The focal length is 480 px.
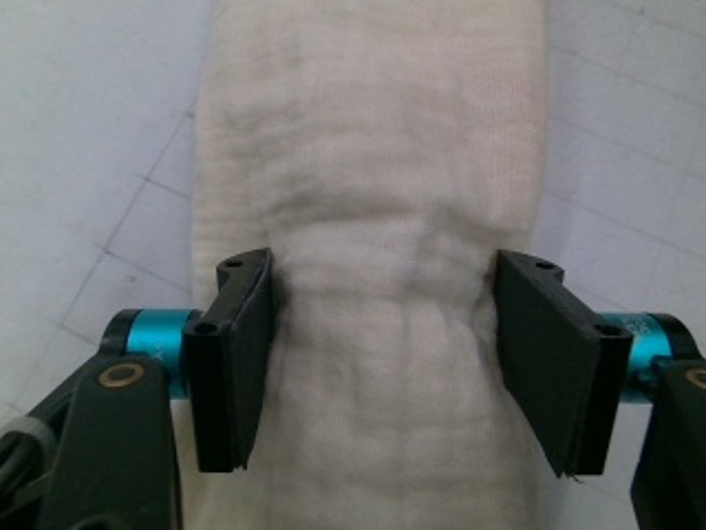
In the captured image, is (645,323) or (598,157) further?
(598,157)

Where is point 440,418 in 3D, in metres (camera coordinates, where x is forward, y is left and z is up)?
(0.081, -0.015, -0.026)

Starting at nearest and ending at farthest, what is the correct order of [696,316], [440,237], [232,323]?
1. [232,323]
2. [440,237]
3. [696,316]

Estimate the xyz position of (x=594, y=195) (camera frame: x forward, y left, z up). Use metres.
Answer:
(0.119, -0.059, 0.017)

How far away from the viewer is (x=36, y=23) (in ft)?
0.407

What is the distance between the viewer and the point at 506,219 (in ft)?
0.306

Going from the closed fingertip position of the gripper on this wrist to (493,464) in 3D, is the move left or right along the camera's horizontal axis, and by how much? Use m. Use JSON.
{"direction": "right", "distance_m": 0.018}

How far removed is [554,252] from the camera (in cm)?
11.6

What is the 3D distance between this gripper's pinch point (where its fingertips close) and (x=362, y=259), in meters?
0.031

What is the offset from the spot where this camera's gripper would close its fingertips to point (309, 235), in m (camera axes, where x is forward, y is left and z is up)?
(-0.026, 0.014, 0.013)

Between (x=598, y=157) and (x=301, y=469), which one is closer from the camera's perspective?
(x=301, y=469)

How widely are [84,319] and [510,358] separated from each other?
0.300ft

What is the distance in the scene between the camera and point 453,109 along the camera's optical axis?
9.3cm

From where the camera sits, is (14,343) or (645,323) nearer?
(645,323)

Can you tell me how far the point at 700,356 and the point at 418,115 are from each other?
0.196ft

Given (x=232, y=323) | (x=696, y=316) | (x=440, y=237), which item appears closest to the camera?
(x=232, y=323)

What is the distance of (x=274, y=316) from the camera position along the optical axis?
0.087 meters

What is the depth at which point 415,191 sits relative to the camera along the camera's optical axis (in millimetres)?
87

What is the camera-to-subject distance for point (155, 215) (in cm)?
11.3

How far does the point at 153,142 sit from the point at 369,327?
0.076 metres

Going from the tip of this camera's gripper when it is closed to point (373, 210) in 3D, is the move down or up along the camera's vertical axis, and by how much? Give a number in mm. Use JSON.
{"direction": "up", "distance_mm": 17}

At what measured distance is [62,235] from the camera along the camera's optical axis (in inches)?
4.38

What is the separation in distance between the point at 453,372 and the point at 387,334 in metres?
0.013

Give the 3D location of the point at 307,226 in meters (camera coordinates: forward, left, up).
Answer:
(0.088, 0.008, 0.007)

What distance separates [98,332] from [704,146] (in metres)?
0.155

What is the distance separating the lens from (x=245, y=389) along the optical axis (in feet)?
0.232

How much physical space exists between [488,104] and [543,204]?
3.5 cm
